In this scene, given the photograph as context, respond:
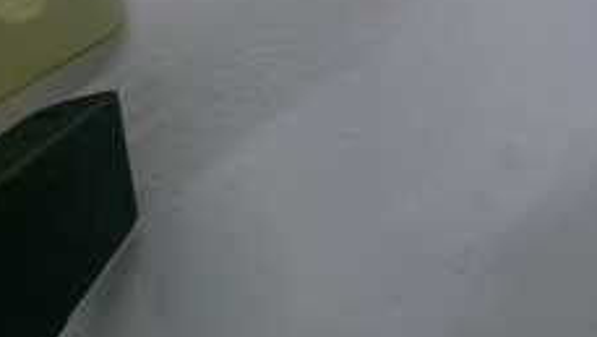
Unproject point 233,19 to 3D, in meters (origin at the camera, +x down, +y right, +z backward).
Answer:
(-0.033, -0.014, -0.125)

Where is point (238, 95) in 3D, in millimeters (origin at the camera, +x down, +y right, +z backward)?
(-15, -12, -118)

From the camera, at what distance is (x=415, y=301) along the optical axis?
0.317 ft

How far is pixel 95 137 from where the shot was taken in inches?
3.33

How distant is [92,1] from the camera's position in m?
0.120

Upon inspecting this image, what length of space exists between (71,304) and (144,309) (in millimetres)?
26

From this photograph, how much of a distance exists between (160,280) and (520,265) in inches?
2.51

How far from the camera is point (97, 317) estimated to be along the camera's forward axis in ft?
0.345

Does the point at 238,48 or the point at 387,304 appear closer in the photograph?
the point at 387,304

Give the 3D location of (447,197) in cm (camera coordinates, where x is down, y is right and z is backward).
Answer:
(0.5, 2.8, -10.3)

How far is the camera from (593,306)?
0.092 m

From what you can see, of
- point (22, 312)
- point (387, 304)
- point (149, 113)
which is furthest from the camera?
point (149, 113)

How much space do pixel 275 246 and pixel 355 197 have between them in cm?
1.7

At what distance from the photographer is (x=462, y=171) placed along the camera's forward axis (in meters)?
0.104

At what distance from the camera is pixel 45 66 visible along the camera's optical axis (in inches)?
4.95

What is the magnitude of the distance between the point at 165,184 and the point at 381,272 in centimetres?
4.5

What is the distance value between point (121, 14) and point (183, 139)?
0.109ft

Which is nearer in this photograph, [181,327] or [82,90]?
[181,327]

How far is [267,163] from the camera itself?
111 mm

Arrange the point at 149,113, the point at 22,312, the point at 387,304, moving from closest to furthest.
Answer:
the point at 22,312 → the point at 387,304 → the point at 149,113

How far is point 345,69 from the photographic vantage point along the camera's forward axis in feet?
0.381

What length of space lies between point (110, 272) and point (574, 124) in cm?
9.1
